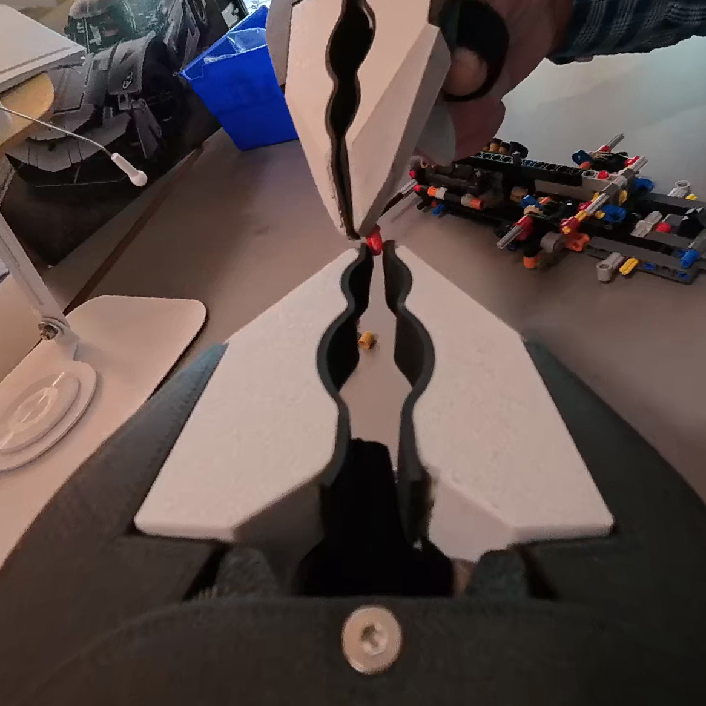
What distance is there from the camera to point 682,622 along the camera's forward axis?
5.6 cm

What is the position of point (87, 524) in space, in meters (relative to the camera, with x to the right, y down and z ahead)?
(-0.034, 0.021, 0.069)

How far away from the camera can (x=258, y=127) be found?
0.524 metres

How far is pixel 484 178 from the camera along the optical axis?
0.297 metres

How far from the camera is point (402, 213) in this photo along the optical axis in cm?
36.0

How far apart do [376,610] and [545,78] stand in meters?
0.488

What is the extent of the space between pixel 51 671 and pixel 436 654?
4.0 cm

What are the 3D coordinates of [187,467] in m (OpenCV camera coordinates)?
(-0.024, 0.015, 0.075)

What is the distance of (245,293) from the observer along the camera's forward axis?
0.369m

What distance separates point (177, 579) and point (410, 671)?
0.095 feet

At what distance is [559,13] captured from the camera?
0.217m

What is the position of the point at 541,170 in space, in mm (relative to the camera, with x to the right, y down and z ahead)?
(113, -111, 274)

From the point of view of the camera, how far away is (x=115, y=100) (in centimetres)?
53.8

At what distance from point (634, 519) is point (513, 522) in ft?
0.053

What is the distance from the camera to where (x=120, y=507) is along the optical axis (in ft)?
0.230

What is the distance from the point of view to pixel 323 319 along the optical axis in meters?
0.102

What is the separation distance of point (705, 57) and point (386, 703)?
47.9 centimetres
